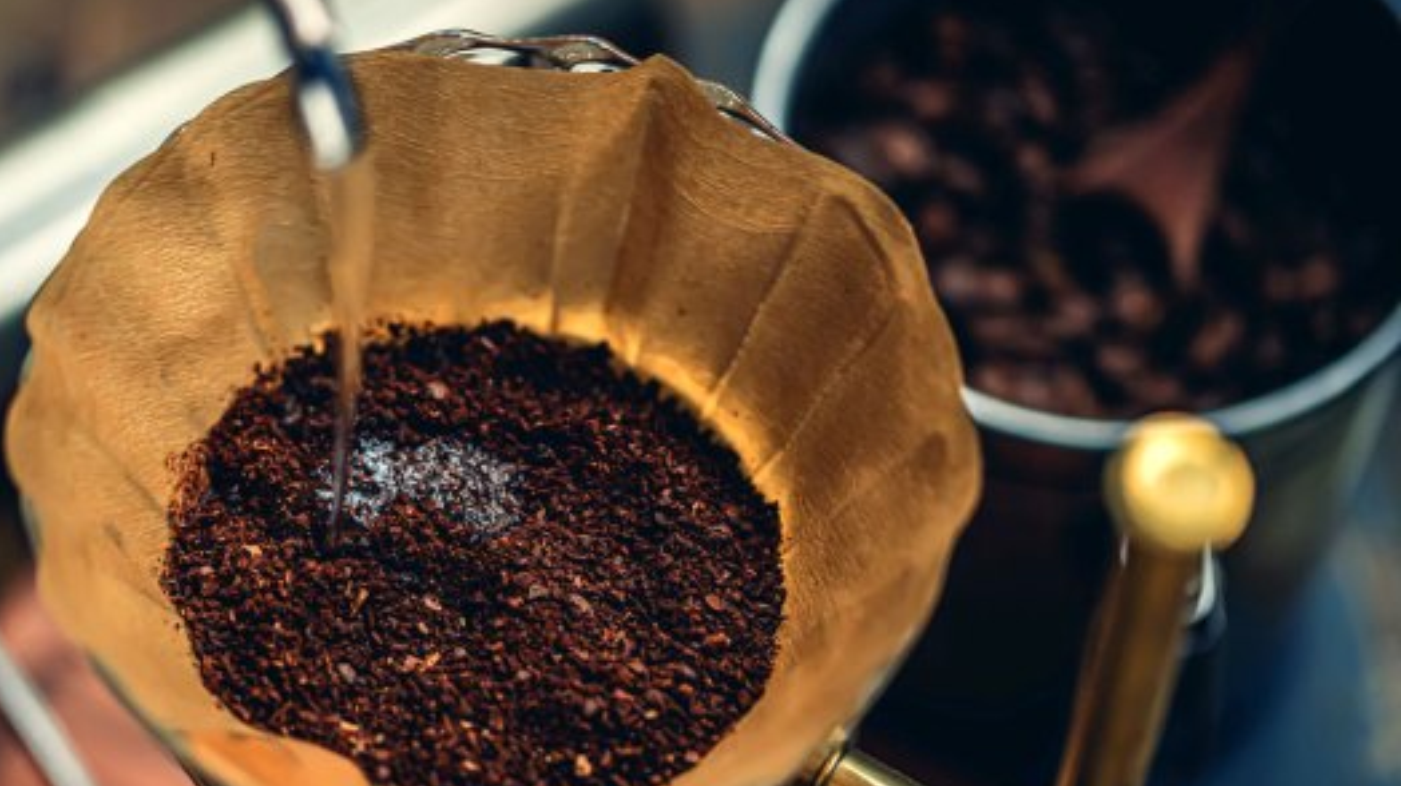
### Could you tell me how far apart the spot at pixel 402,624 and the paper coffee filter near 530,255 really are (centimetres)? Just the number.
6.1

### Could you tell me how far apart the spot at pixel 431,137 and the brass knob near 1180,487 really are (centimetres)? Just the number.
13.7

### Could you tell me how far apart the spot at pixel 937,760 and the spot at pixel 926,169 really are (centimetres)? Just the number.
9.7

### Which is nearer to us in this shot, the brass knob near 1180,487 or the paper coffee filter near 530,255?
brass knob

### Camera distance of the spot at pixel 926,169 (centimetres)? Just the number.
59.5

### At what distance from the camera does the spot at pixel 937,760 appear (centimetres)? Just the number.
60.2

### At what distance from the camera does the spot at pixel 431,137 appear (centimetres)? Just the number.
47.9

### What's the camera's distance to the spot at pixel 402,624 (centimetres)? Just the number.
45.9

